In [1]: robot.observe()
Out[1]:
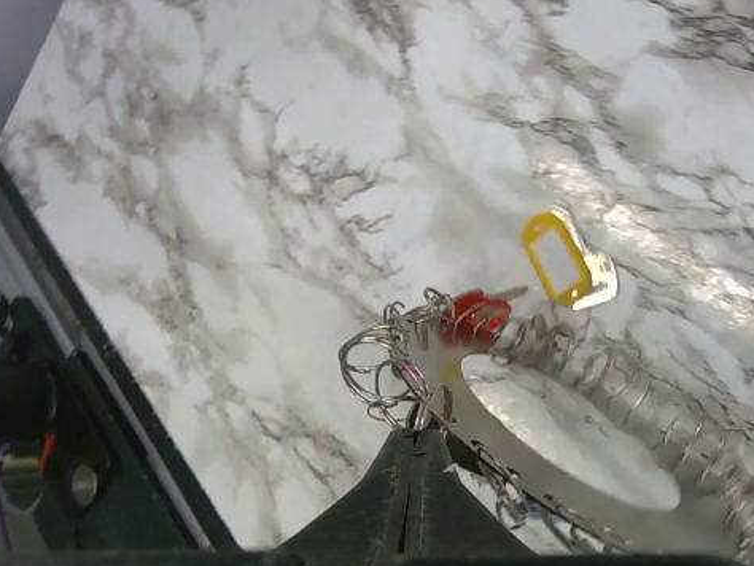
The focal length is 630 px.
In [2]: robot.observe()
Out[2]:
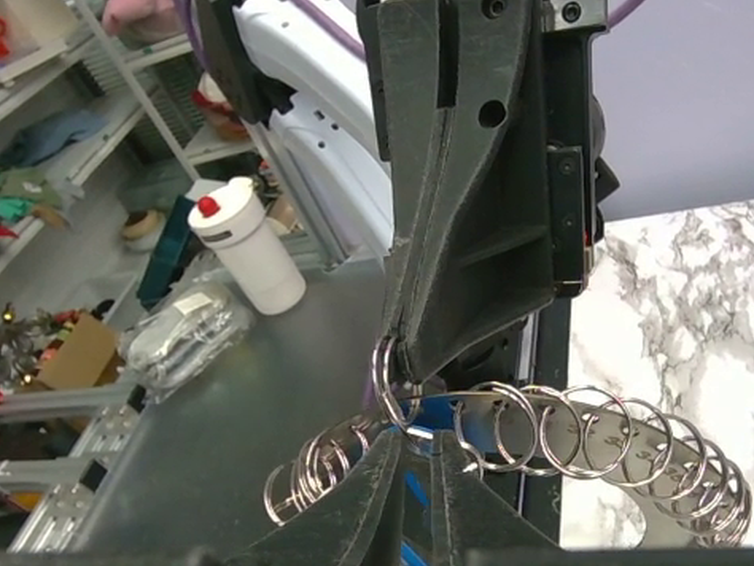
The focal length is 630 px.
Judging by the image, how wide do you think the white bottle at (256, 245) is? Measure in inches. around 3.0 in
